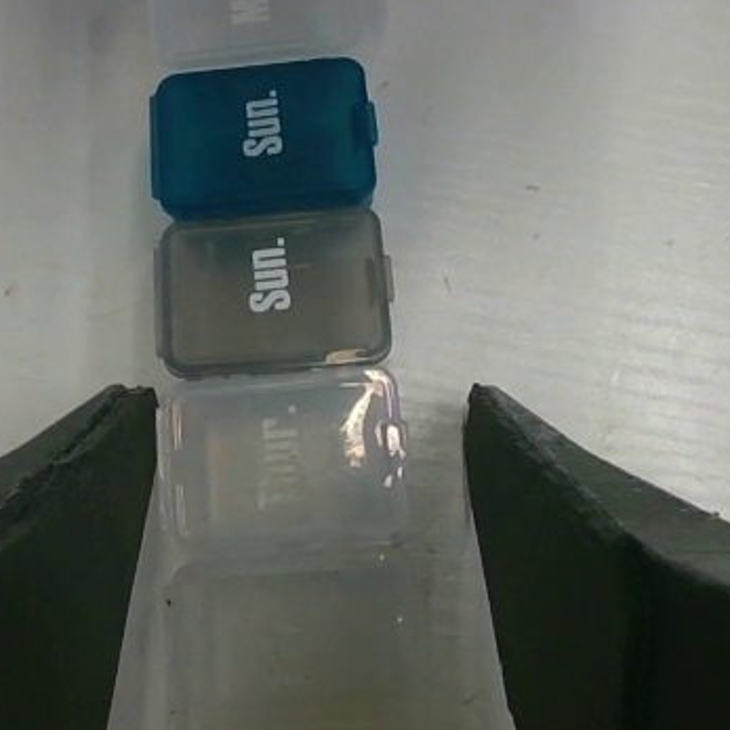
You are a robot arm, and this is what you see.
[INFO] the teal-blue cube located at column 266, row 139 overall length: 4.0 cm
